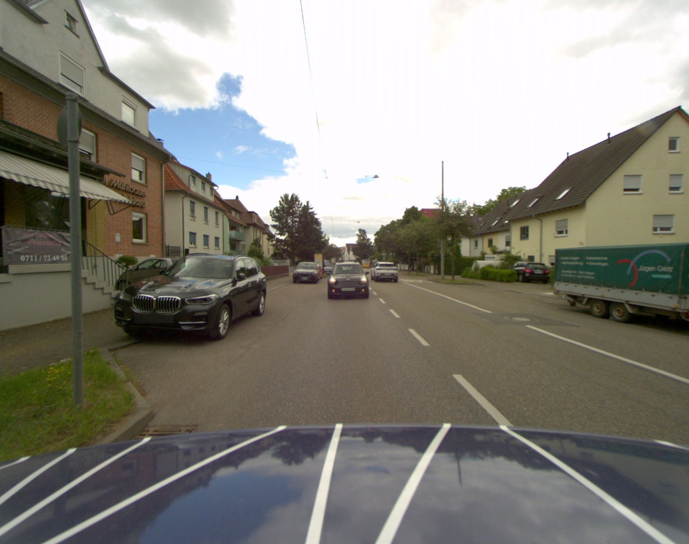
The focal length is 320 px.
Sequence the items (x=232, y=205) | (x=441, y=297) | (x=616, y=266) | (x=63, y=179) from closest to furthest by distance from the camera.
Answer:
1. (x=63, y=179)
2. (x=616, y=266)
3. (x=441, y=297)
4. (x=232, y=205)

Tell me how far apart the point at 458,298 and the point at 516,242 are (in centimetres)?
1992

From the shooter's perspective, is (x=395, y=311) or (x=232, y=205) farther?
(x=232, y=205)

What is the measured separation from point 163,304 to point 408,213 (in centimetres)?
5680

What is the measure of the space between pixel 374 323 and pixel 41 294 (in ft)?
26.3

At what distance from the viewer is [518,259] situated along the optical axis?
26698 mm

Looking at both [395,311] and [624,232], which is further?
[624,232]

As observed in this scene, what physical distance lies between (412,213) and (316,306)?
4991 cm

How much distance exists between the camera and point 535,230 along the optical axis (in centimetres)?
2799

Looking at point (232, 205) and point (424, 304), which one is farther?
point (232, 205)

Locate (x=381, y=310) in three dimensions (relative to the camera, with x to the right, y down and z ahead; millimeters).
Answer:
(1243, 1350, 11264)

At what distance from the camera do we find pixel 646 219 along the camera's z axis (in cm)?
2203

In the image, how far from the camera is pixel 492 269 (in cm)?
2641

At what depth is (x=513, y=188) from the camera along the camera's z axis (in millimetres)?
69341

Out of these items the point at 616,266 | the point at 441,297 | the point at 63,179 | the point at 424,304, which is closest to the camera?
the point at 63,179

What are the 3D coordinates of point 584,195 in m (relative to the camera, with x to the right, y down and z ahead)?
(16.71, -5.36, 22.49)

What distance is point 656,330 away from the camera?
839 cm

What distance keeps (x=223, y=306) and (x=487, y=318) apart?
24.8 ft

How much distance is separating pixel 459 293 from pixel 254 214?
4623 cm

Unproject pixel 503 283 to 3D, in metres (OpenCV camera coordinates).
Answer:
(11.61, 0.82, 23.67)

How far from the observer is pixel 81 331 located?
7.07m

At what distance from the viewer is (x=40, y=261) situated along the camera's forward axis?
7.22m

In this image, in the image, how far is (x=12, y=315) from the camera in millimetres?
6615
